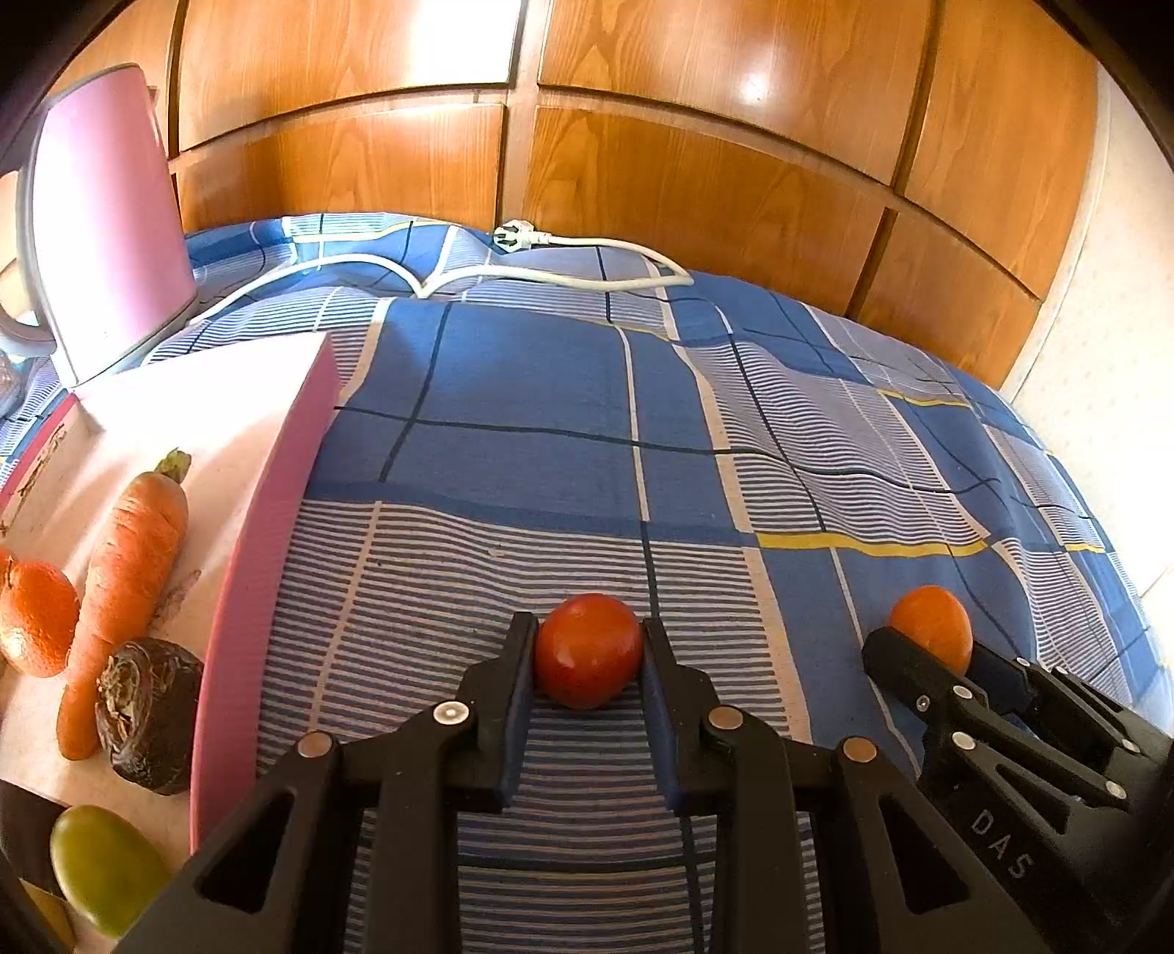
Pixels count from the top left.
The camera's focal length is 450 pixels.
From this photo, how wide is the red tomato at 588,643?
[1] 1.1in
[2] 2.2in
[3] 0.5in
1
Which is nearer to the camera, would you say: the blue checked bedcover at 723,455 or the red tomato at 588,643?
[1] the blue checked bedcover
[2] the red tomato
2
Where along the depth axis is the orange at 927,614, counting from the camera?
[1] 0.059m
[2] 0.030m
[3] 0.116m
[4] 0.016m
3
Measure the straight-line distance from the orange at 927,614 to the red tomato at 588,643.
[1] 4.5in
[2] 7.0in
1
